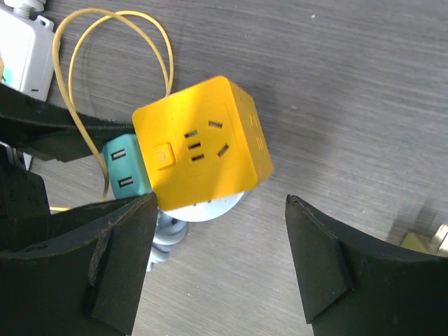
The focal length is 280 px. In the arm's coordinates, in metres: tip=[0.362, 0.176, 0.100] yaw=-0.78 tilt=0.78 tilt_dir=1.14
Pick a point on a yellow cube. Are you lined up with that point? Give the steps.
Yellow cube: at (201, 138)
Where the gripper would land if lowered straight down: (219, 200)
Error right in the image ≈ -0.008 m
Error up in the image ≈ 0.034 m
Image right, in the arm's axes = (cos(yaw), sin(yaw)) = (cos(-0.78), sin(-0.78)) = (0.711, -0.703)
Image up, in the arm's axes = (-sin(yaw), cos(yaw)) = (0.703, 0.711)
Move = error right × image right + error up × image up = -0.008 × (0.711, -0.703) + 0.034 × (0.703, 0.711) = (0.018, 0.030) m
New position = tip + move = (0.362, 0.176) + (0.018, 0.030) = (0.380, 0.206) m
Length of the move = √(0.018² + 0.030²) = 0.035 m
Lined up (within 0.02 m)? 0.035 ≥ 0.02, so no
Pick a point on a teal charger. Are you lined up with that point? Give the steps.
Teal charger: at (128, 175)
Where the gripper would land if lowered straight down: (219, 200)
Error right in the image ≈ -0.062 m
Error up in the image ≈ 0.009 m
Image right, in the arm's axes = (cos(yaw), sin(yaw)) = (cos(-0.78), sin(-0.78)) = (0.711, -0.703)
Image up, in the arm's axes = (-sin(yaw), cos(yaw)) = (0.703, 0.711)
Move = error right × image right + error up × image up = -0.062 × (0.711, -0.703) + 0.009 × (0.703, 0.711) = (-0.038, 0.050) m
New position = tip + move = (0.362, 0.176) + (-0.038, 0.050) = (0.324, 0.226) m
Length of the move = √((-0.038)² + 0.050²) = 0.063 m
Lined up (within 0.02 m)? 0.063 ≥ 0.02, so no
